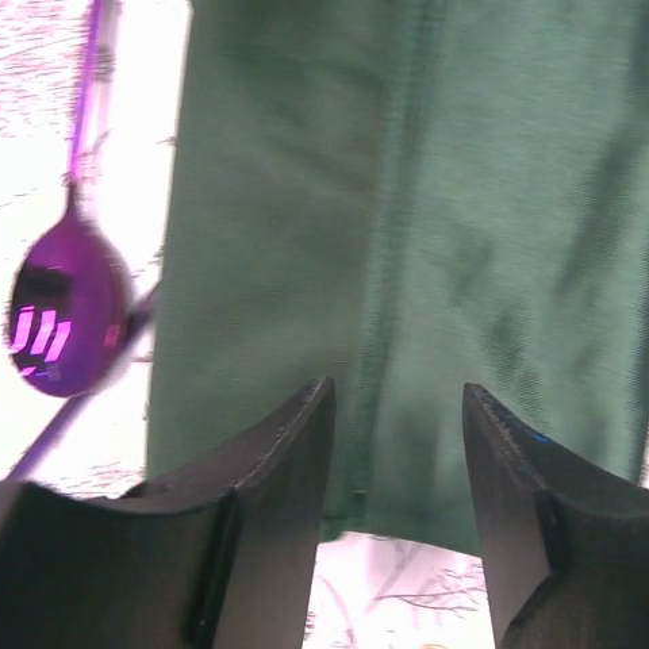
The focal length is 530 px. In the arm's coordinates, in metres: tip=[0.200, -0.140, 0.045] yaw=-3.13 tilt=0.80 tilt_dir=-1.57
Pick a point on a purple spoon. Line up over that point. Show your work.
Purple spoon: pixel (68, 303)
Spot straight below the gripper: (397, 375)
Gap right in the image ≈ -0.101 m
Gap up in the image ≈ 0.025 m
Image right, in the arm's axes = (cos(yaw), sin(yaw)) = (cos(-3.13), sin(-3.13)) = (-1.000, -0.012)
Image up, in the arm's axes = (-sin(yaw), cos(yaw)) = (0.012, -1.000)
Move = gap right * image right + gap up * image up = -0.101 * (-1.000, -0.012) + 0.025 * (0.012, -1.000) = (0.101, -0.024) m
Target = tip + move = (0.200, -0.140) + (0.101, -0.024) = (0.301, -0.164) m
Length of the move = sqrt(0.101^2 + (-0.024)^2) = 0.104 m
Lined up to begin with (within 0.02 m)? 0.104 >= 0.02, so no
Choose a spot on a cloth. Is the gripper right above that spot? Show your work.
Cloth: pixel (429, 189)
Spot straight below the gripper: (397, 375)
Gap right in the image ≈ 0.011 m
Gap up in the image ≈ 0.062 m
Image right, in the arm's axes = (cos(yaw), sin(yaw)) = (cos(-3.13), sin(-3.13)) = (-1.000, -0.012)
Image up, in the arm's axes = (-sin(yaw), cos(yaw)) = (0.012, -1.000)
Move = gap right * image right + gap up * image up = 0.011 * (-1.000, -0.012) + 0.062 * (0.012, -1.000) = (-0.010, -0.062) m
Target = tip + move = (0.200, -0.140) + (-0.010, -0.062) = (0.190, -0.202) m
Length of the move = sqrt((-0.010)^2 + (-0.062)^2) = 0.063 m
Lined up (within 0.02 m)? 0.063 >= 0.02, so no
